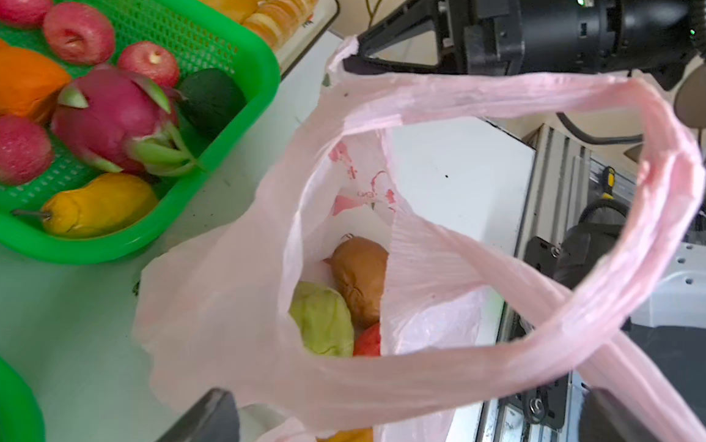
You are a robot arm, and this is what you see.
| estimated depth of the spot at [57, 383] | 358 mm |
| the spot at [536, 373] vs the spot at [219, 130] closest | the spot at [536, 373] |
| estimated depth of the spot at [112, 267] | 402 mm |
| camera depth of the spot at [147, 109] | 370 mm |
| est. distance the spot at [536, 373] to the spot at [57, 383] | 380 mm |
| real distance the spot at [147, 109] to the spot at [558, 413] | 469 mm |
| the spot at [117, 225] distance from viewpoint | 356 mm |
